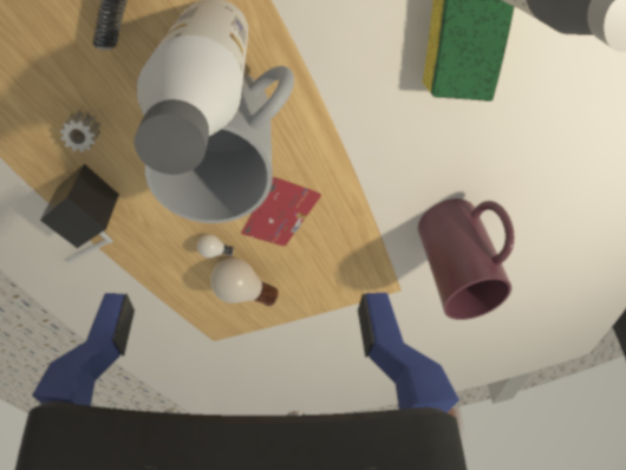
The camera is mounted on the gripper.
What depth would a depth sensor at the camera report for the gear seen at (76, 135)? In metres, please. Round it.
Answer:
about 0.29 metres
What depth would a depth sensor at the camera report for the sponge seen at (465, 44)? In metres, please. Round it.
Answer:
about 0.25 metres
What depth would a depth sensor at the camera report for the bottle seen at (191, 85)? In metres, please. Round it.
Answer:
about 0.15 metres
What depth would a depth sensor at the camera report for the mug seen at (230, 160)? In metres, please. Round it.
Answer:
about 0.32 metres
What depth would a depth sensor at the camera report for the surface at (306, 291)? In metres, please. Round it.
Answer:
about 0.50 metres
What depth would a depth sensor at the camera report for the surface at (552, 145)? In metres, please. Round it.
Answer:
about 0.36 metres
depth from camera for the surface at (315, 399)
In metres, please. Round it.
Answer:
about 0.83 metres
